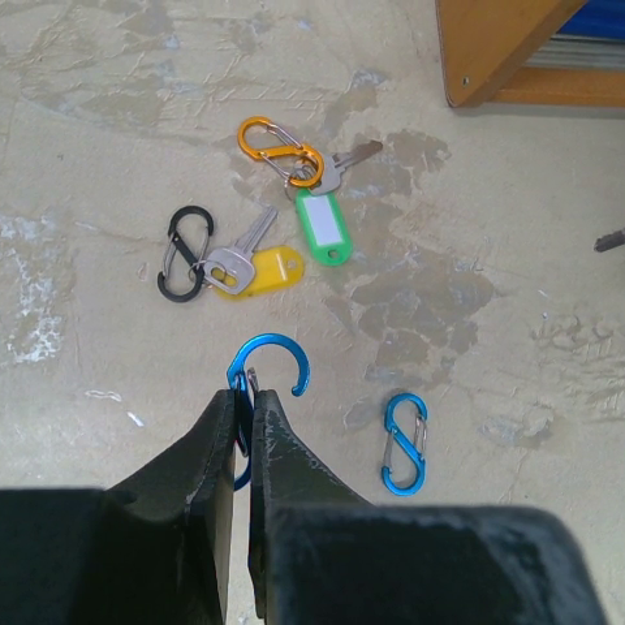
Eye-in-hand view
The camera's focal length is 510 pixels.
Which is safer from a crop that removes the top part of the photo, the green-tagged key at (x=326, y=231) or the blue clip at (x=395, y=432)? the blue clip
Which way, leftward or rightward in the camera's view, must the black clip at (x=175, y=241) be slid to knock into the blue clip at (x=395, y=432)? rightward
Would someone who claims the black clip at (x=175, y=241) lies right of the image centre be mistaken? yes
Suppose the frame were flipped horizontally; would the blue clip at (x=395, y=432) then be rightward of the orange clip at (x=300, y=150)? no
